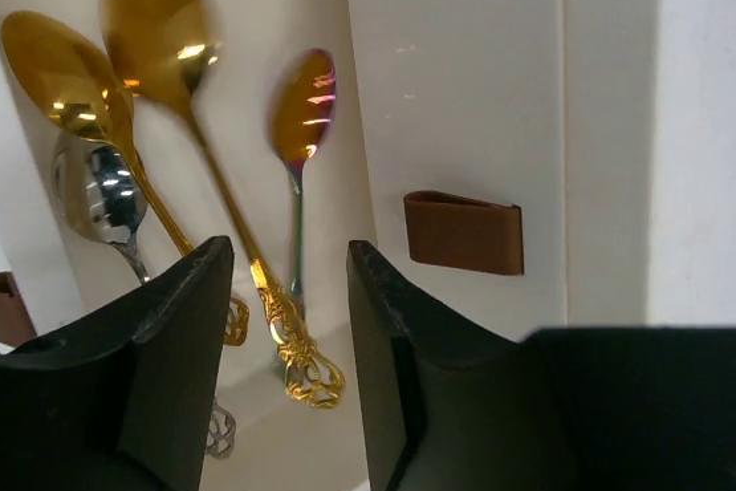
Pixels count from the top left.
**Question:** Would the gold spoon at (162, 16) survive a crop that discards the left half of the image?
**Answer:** no

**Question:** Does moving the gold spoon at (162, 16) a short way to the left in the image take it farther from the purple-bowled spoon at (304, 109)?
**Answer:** yes

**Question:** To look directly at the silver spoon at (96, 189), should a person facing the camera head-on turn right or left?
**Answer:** right

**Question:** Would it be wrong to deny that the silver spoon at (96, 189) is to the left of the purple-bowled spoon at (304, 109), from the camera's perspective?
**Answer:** yes

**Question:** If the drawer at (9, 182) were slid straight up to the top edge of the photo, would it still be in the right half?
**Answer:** no

